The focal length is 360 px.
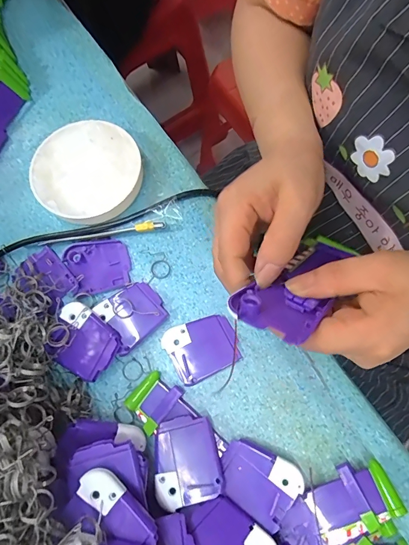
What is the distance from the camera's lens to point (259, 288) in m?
0.241

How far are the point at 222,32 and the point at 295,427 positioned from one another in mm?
1332

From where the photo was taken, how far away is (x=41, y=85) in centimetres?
41.0

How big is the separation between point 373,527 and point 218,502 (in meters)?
0.113

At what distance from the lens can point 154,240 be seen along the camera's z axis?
350 millimetres

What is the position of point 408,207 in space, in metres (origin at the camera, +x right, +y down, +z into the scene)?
(0.145, -0.046, 0.253)

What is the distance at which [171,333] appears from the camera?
323 mm

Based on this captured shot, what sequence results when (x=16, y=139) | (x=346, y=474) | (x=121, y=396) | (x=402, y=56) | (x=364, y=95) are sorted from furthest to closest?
1. (x=16, y=139)
2. (x=121, y=396)
3. (x=346, y=474)
4. (x=364, y=95)
5. (x=402, y=56)

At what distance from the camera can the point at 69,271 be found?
341 mm

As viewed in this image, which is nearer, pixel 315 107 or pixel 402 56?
pixel 402 56

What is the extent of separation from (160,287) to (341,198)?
18.7 centimetres

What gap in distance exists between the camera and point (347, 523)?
263 millimetres

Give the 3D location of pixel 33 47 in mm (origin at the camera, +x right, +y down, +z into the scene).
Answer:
(-201, -264, 419)

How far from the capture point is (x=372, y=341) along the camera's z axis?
0.653 feet

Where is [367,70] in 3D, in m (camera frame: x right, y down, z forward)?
(0.105, -0.130, 0.229)

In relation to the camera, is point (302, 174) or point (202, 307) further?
point (202, 307)

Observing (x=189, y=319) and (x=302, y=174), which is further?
(x=189, y=319)

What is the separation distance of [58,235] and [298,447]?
0.289 meters

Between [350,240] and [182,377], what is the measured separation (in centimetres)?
19.9

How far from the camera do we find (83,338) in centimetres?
30.5

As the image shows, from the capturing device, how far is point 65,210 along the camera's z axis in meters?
0.345

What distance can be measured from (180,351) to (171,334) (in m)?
0.018

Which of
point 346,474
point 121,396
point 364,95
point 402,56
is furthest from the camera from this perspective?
point 121,396
